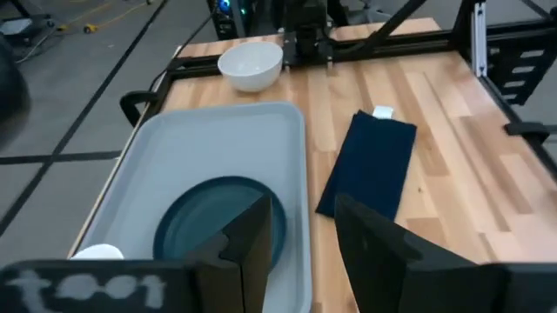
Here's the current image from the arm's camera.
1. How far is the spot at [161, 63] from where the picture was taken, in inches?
99.3
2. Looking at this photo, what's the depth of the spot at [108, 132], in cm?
195.2
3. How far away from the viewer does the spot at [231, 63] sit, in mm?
676
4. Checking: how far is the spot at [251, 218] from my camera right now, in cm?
8.4
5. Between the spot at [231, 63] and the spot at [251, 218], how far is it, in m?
0.652
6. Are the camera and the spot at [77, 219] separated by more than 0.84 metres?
Yes.
